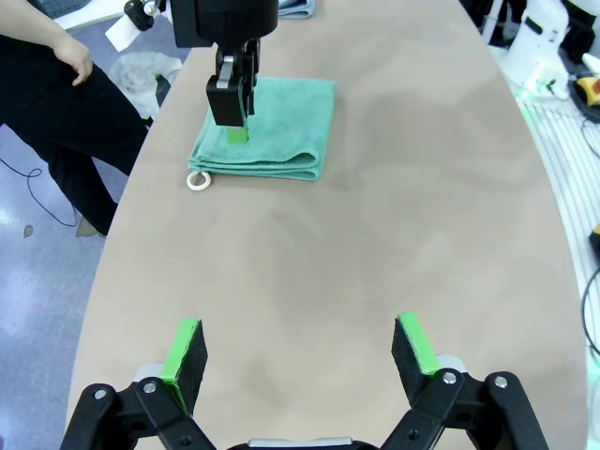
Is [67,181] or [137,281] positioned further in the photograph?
[67,181]

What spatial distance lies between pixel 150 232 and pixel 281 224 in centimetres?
16.0

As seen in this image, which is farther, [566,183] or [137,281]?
[566,183]

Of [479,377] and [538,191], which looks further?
[538,191]

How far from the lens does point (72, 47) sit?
56.8cm

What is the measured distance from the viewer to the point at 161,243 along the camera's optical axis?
37.8cm

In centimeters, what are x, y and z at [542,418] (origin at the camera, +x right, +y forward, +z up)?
(26.5, 26.0, -20.3)

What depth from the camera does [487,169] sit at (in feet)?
1.35

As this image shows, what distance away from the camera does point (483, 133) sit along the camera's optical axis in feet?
1.45

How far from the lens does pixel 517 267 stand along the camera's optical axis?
1.129ft

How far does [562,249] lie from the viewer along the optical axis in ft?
1.15

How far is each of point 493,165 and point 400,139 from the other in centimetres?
13.8

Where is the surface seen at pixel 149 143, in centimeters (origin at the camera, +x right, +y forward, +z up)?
(-21.9, 45.6, 12.9)

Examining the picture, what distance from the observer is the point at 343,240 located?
0.37 m

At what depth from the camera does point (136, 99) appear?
1.20 meters

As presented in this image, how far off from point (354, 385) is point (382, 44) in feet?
1.84

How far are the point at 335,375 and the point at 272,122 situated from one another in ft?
1.10

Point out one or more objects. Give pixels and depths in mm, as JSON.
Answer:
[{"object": "towel", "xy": [282, 123], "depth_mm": 456}]
